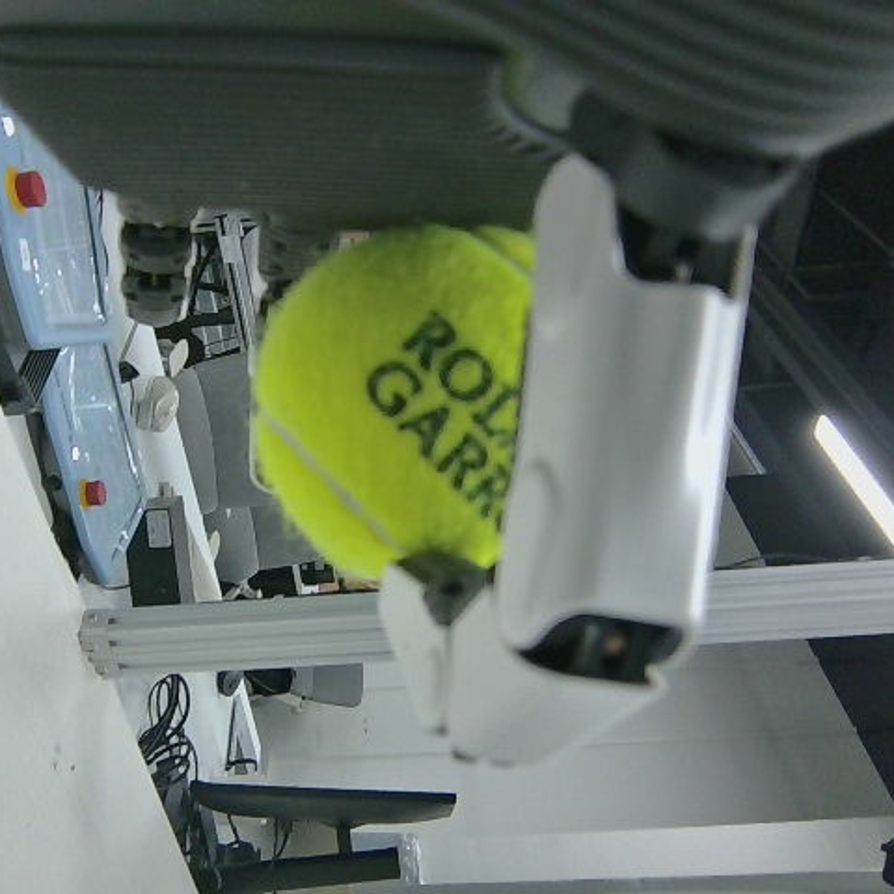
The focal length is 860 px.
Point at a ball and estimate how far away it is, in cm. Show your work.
Pixel: (388, 367)
Endpoints: (364, 574), (406, 230)
Apparent span = √((406 − 364)² + (574 − 230)²) = 347 px
Real span ≈ 4.6 cm
Depth = focal length × real span / apparent span = 860 × 4.6 / 347 = 11.4 cm
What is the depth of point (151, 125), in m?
0.082
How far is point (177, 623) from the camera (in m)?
0.753
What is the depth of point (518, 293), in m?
0.106
